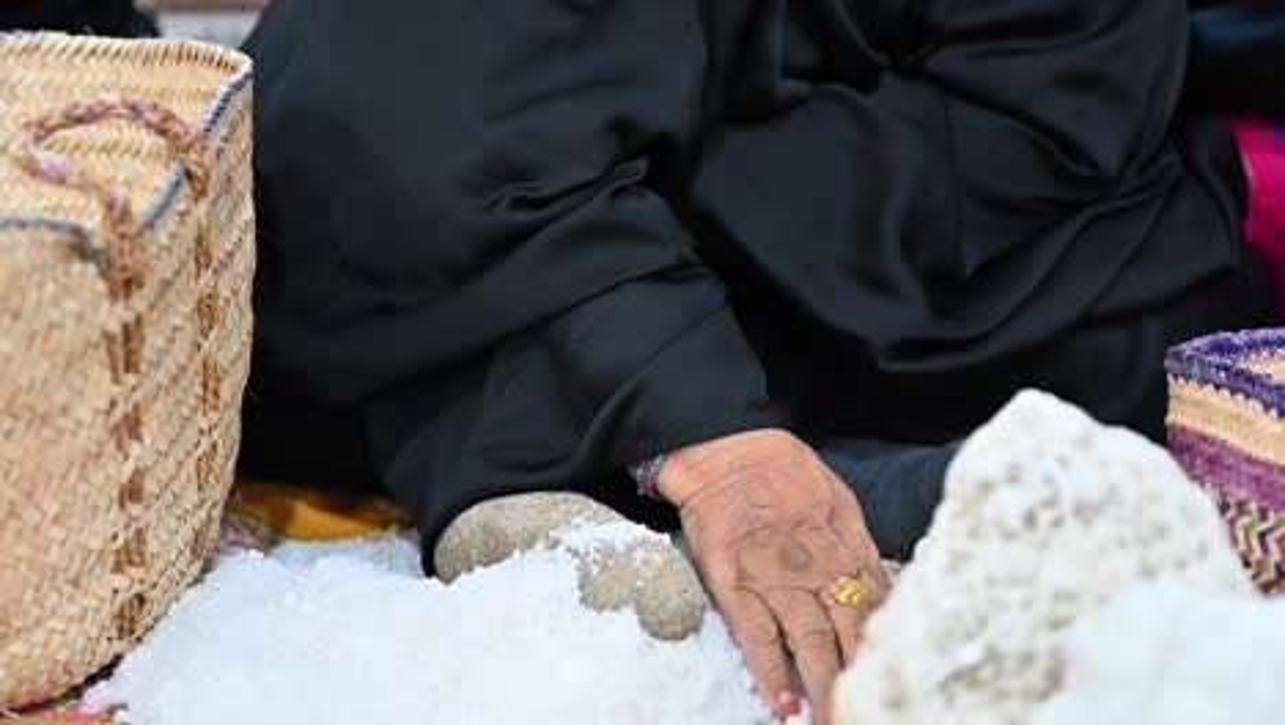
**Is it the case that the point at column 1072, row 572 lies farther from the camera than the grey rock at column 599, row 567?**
Nope.

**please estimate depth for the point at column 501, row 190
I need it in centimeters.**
Looks like 155.1 centimeters.

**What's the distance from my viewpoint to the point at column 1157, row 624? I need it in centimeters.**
That's 120.7 centimeters.

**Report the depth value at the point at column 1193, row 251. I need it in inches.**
The camera is 69.3 inches from the point at column 1193, row 251.

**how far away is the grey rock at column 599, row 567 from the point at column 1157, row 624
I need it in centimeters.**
My estimate is 33.9 centimeters.

